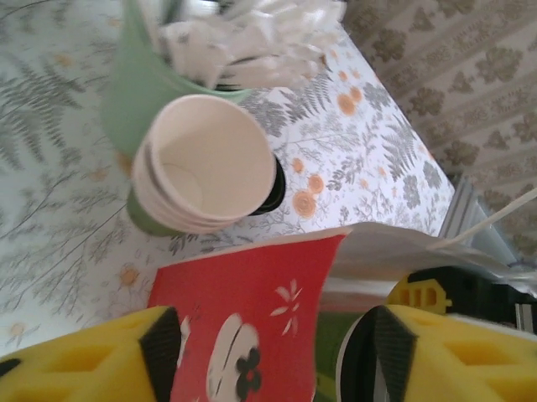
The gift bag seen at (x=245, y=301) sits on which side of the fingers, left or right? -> left
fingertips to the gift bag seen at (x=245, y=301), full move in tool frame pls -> left by 0.014 m, down by 0.036 m and forward by 0.047 m
